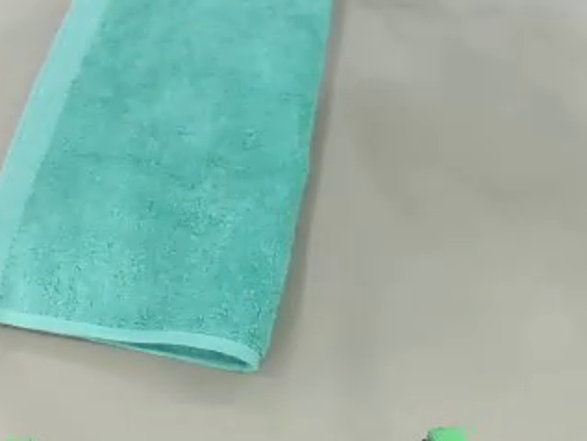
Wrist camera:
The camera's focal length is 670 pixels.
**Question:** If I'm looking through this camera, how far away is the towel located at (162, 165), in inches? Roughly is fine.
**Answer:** 15 in

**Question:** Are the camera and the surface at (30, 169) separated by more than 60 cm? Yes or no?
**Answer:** no

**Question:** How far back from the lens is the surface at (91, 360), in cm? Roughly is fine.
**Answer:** 33 cm

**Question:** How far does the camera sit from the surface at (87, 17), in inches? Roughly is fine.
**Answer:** 17 in

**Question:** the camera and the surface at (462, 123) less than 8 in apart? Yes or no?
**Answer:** no

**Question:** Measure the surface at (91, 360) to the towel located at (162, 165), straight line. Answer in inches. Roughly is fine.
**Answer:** 5 in

